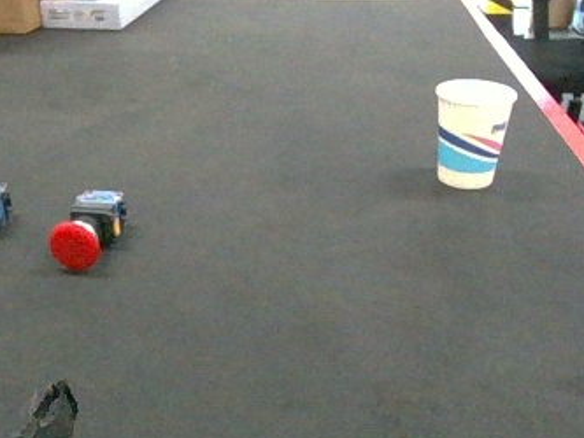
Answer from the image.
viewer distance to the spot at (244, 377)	439 millimetres
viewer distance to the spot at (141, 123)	837 millimetres
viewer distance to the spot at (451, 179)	691 millimetres
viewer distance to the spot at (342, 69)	1033 millimetres
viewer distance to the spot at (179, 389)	428 millimetres
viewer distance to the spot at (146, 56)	1083 millimetres
